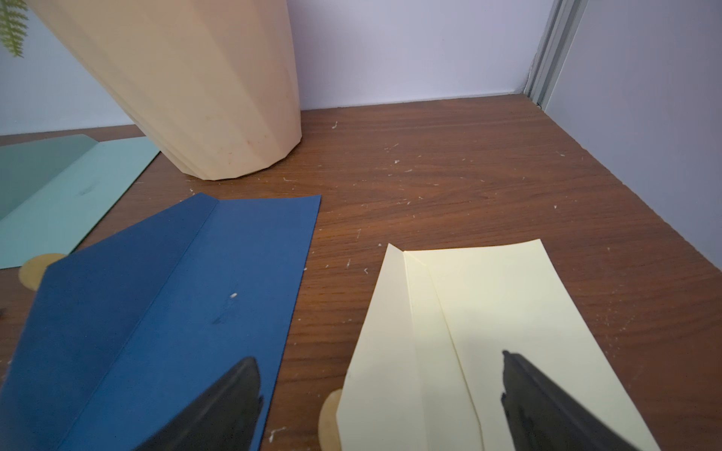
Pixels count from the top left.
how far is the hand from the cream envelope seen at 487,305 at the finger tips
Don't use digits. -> thirteen centimetres
